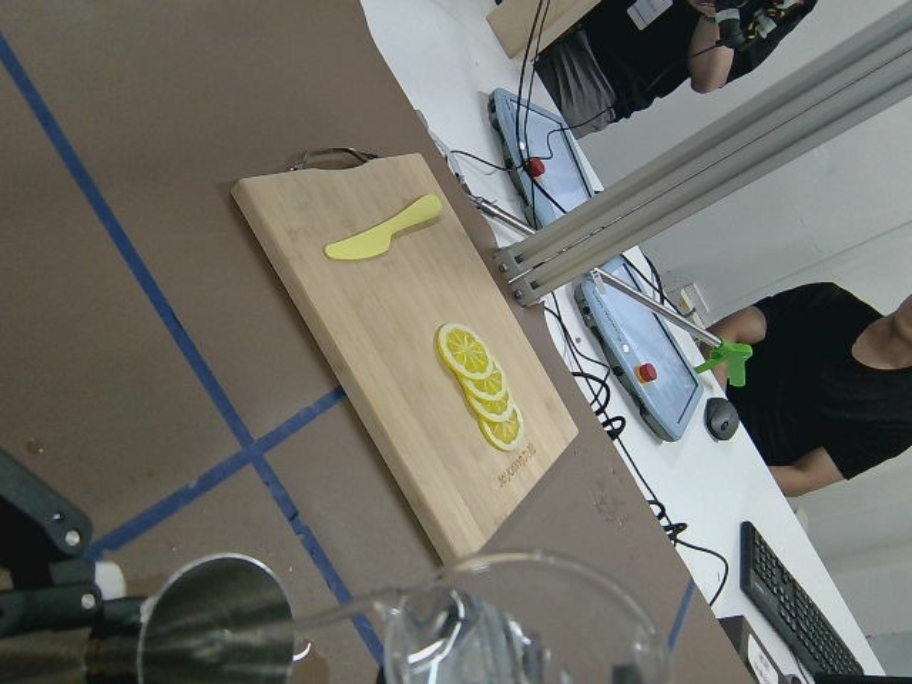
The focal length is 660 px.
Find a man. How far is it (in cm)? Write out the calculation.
Location: (824, 399)
Opposite edges: (800, 287), (861, 470)
Size in the image = sqrt((861 - 800)**2 + (470 - 287)**2) = 193 px
Physical size ~ 46.9 cm
Depth = focal length * physical size / size in the image = 660 * 46.9 / 193 = 160.4 cm
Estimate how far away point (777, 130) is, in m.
0.54
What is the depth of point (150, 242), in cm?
42.6
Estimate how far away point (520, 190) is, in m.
1.03
